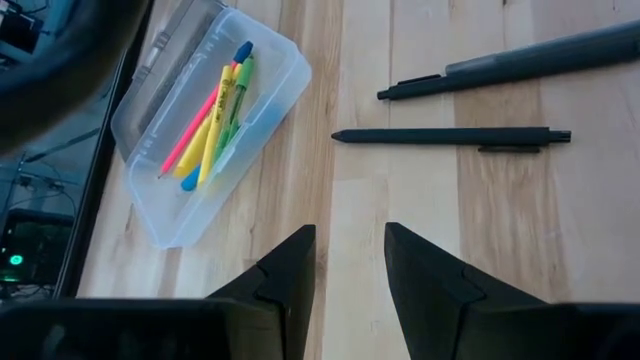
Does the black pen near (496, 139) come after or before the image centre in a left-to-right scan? After
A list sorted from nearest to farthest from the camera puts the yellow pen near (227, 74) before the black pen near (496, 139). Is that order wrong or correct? Wrong
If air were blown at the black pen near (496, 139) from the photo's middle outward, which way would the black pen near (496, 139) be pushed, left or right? Right
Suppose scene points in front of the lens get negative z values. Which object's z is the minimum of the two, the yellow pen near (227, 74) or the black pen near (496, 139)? The yellow pen
